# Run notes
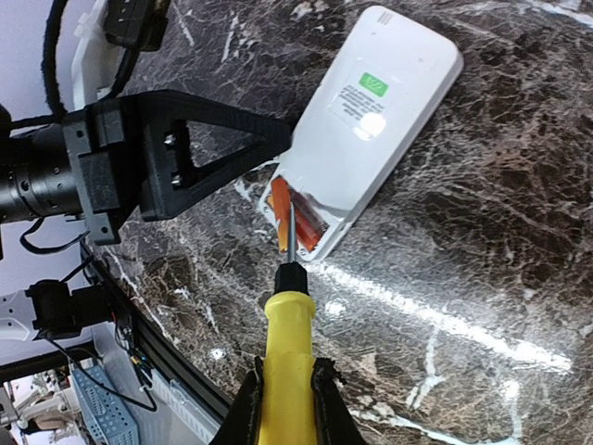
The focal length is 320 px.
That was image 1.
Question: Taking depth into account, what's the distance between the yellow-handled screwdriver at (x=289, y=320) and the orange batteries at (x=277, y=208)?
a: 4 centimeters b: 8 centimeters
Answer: b

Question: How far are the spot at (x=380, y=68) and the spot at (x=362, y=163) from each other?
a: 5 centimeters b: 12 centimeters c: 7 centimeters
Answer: a

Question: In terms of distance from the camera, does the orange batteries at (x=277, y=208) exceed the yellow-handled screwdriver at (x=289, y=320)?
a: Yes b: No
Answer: a

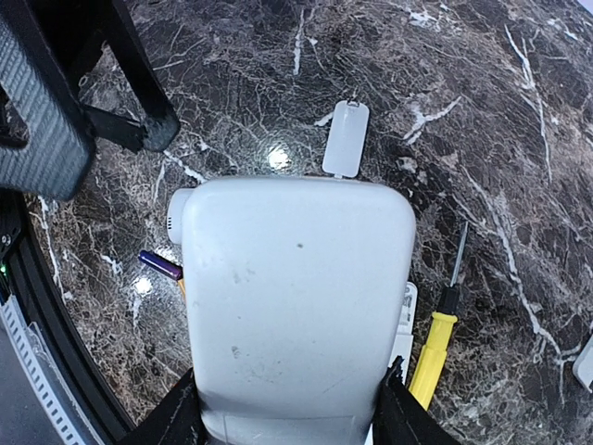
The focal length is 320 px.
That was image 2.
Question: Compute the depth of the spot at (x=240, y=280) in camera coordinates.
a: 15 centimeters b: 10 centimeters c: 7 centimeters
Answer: c

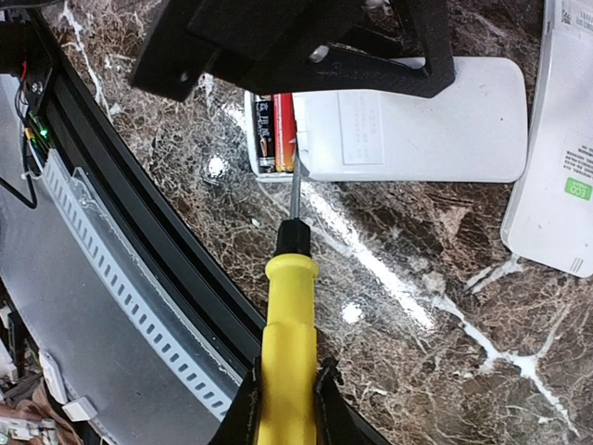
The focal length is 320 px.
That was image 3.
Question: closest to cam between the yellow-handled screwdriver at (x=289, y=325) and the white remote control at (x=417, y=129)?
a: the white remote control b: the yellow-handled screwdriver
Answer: b

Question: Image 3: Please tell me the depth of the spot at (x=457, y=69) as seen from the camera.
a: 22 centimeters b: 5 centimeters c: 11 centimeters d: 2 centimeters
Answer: c

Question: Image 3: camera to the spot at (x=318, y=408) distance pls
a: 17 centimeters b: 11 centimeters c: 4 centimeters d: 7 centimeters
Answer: d

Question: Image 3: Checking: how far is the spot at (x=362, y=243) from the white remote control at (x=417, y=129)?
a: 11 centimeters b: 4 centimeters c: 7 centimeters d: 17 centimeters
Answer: c

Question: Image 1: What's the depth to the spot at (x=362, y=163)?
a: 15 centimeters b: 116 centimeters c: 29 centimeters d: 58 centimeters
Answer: a

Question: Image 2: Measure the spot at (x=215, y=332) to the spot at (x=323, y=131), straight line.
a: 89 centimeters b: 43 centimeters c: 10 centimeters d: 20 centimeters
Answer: d

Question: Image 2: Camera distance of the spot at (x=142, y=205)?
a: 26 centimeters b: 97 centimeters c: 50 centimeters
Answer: a

